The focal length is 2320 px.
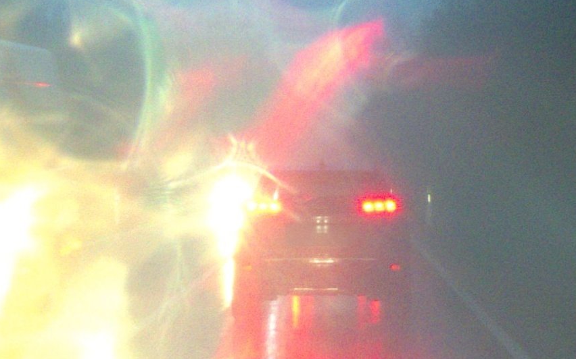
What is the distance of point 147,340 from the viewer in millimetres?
20644

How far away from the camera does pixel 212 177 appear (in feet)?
70.1

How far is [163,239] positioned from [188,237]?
23 centimetres

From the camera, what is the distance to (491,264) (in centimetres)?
2128

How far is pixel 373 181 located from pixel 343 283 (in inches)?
38.0

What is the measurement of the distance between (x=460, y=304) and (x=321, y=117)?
2.14 metres

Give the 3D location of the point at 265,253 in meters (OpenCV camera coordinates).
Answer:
(-0.21, 0.68, 21.35)

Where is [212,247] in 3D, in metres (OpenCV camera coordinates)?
(-0.69, 0.63, 21.40)

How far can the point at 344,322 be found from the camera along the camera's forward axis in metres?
21.3

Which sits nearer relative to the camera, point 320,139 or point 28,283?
point 28,283

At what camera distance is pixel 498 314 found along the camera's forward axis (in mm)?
21244

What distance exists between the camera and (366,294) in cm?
2130

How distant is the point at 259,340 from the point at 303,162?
5.52ft

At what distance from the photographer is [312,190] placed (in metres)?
21.3

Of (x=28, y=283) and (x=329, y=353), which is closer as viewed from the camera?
(x=28, y=283)

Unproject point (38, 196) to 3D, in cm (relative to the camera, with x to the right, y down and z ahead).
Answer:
(-191, 13, 1781)

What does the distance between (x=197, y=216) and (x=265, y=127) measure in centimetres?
103

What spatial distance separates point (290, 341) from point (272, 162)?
1.65 m

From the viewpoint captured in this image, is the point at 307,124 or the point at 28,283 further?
the point at 307,124

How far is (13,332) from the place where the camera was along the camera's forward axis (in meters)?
17.5

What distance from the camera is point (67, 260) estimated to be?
1743cm
